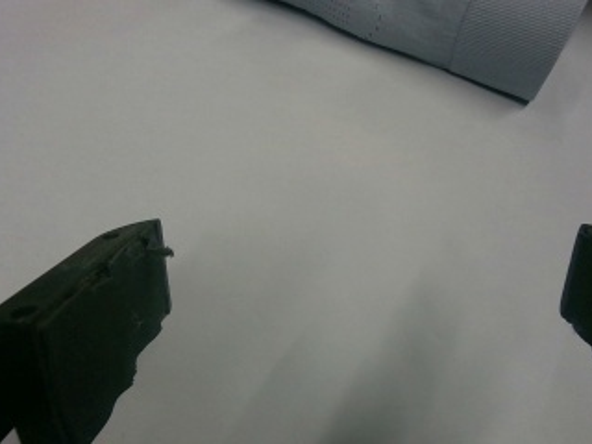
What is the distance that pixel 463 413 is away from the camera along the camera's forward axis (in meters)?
0.133

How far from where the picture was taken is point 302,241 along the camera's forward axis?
0.171m

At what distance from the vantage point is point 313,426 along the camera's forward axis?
5.09 inches

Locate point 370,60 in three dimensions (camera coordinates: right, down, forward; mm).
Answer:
(48, -103, 252)

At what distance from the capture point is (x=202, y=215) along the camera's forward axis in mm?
176

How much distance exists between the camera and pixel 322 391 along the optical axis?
136mm

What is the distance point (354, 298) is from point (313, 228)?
36 millimetres

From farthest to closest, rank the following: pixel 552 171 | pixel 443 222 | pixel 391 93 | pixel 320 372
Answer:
pixel 391 93, pixel 552 171, pixel 443 222, pixel 320 372

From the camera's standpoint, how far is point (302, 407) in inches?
5.21

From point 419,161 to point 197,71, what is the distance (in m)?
0.135

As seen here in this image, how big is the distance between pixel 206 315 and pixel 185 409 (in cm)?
3.2

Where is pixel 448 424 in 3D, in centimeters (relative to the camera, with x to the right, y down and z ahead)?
(5.1, 6.8, 13.1)

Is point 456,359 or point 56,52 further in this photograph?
point 56,52

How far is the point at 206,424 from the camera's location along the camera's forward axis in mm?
129

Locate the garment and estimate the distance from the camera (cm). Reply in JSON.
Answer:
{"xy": [480, 37], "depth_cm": 22.6}

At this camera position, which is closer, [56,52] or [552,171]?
[552,171]

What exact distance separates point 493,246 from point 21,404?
0.172 meters

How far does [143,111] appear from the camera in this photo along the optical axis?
0.211 m
